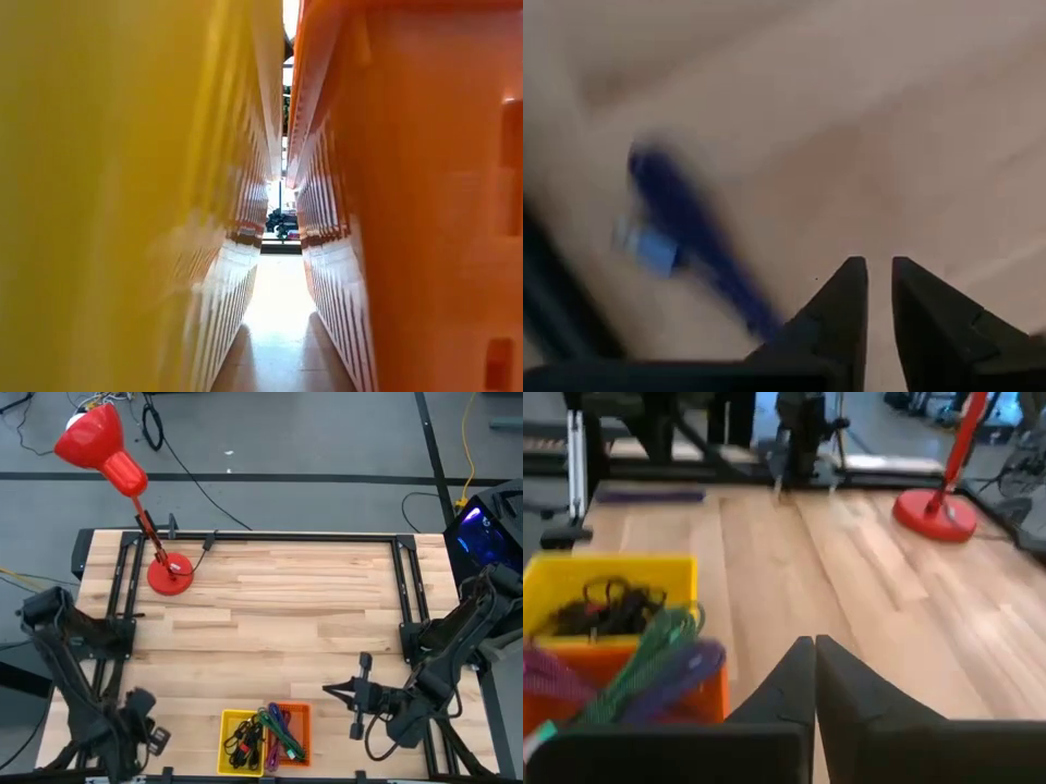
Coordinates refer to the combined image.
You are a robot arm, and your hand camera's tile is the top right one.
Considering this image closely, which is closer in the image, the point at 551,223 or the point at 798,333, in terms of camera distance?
the point at 798,333

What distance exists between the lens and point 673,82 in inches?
7.59

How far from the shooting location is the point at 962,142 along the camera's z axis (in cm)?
19.2

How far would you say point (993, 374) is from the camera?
4.9cm

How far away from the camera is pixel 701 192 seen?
0.661 feet

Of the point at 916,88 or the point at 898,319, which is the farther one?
the point at 916,88

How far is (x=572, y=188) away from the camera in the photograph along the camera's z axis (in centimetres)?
20.4

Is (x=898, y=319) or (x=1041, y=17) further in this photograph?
(x=1041, y=17)

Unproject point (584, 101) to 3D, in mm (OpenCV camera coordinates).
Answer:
(-85, -41, 196)

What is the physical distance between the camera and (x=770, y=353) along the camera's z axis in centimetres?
6.2

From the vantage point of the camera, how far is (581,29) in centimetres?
19.0

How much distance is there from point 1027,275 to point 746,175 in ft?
0.489

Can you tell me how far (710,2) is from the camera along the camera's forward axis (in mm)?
186

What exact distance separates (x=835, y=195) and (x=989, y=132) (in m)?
0.078

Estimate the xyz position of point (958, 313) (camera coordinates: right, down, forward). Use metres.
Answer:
(0.030, 0.020, 0.070)

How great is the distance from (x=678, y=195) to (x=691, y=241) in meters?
0.022

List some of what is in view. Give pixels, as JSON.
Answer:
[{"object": "blue USB cable", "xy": [686, 244]}]

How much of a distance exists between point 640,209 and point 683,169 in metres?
0.027
